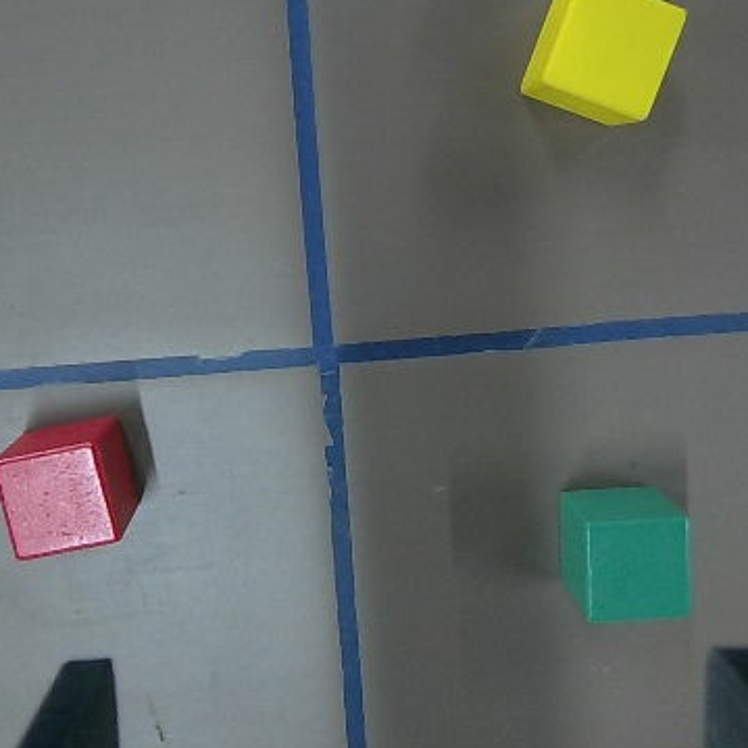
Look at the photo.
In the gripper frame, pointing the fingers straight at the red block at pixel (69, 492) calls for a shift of 13.2 centimeters left and 4.8 centimeters down.
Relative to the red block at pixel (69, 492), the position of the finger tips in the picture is lower.
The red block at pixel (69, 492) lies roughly 30.6 centimeters from the fingertips.
